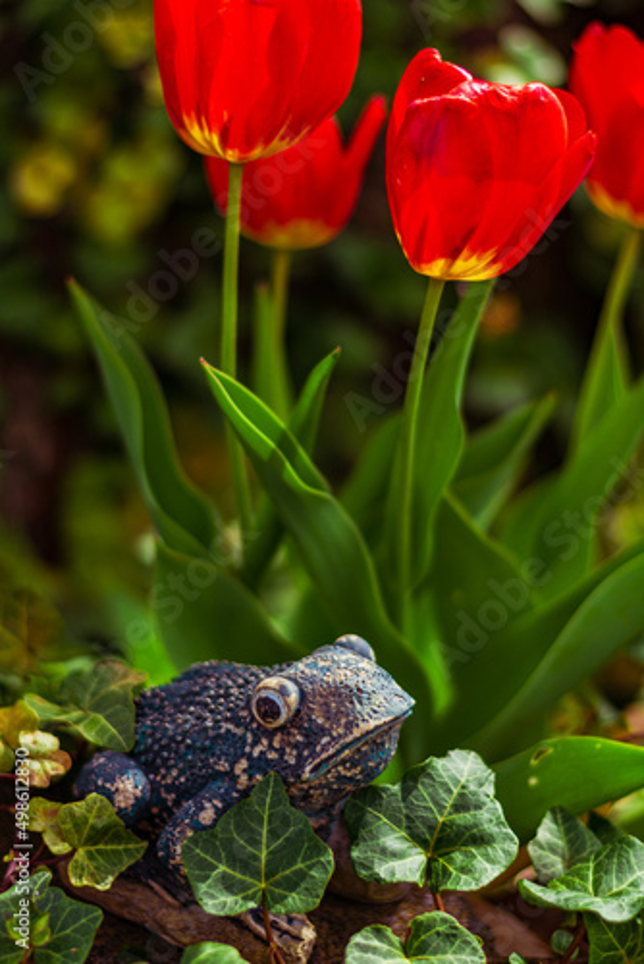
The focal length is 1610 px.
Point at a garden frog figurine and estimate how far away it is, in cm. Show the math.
Pixel: (253, 741)
Edge pixels: (80, 795), (411, 698)
Size in pixels = √((411 − 80)² + (795 − 698)²) = 345 px
Actual size ≈ 11.1 cm
Depth = focal length × actual size / size in pixels = 1610 × 11.1 / 345 = 51.8 cm
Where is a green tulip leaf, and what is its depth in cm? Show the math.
Pixel: (322, 540)
Edge pixels: (207, 367), (427, 737)
Size in pixels = √((427 − 207)² + (737 − 367)²) = 430 px
Actual size ≈ 14.9 cm
Depth = focal length × actual size / size in pixels = 1610 × 14.9 / 430 = 55.8 cm
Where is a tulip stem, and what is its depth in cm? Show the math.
Pixel: (232, 338)
Edge pixels: (232, 164), (243, 535)
Size in pixels = √((243 − 232)² + (535 − 164)²) = 371 px
Actual size ≈ 13.0 cm
Depth = focal length × actual size / size in pixels = 1610 × 13.0 / 371 = 56.4 cm
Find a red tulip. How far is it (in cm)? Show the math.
Pixel: (479, 168)
Edge pixels: (440, 276), (506, 87)
Size in pixels = √((506 − 440)² + (276 − 87)²) = 200 px
Actual size ≈ 6.1 cm
Depth = focal length × actual size / size in pixels = 1610 × 6.1 / 200 = 49.1 cm
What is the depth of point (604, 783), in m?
0.53
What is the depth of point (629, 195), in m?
0.59
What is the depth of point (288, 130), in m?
0.52
